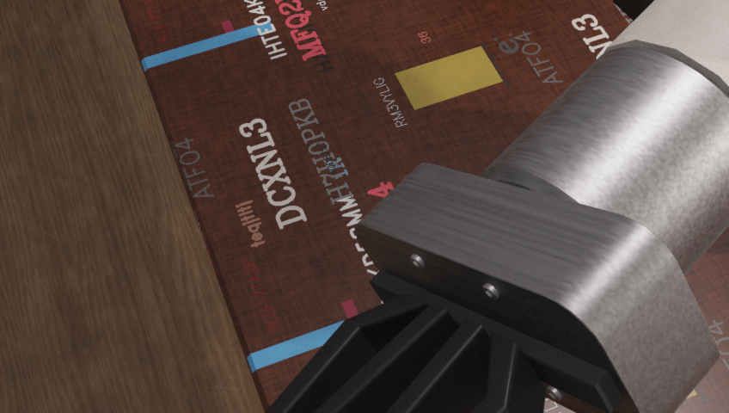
Query: Roughly how far is the spot at pixel (x=436, y=284) from the spot at pixel (x=635, y=263) in the actual scene?
Result: 72 mm
Query: Camera-to-spot at pixel (x=146, y=408) range?
Result: 1265 mm
Query: Please give distance of the spot at pixel (x=568, y=369) from the spot at pixel (x=27, y=161).
Result: 1342 mm
Query: Judging by depth only, is the spot at pixel (x=554, y=397) nearer to the viewer than the spot at pixel (x=635, y=263)? Return a boolean.
Result: False
Query: Hey, which is nearer the camera, the spot at pixel (x=436, y=284) or the spot at pixel (x=568, y=369)?
Result: The spot at pixel (x=568, y=369)
Query: Quick one: depth of the spot at pixel (x=344, y=386)?
Result: 292 mm
Query: Checking: how far is the spot at pixel (x=27, y=161) from my camera right now?
Result: 1486 mm
Query: How far do you reckon the spot at pixel (x=344, y=386) is from the spot at pixel (x=554, y=397)?
Result: 61 mm
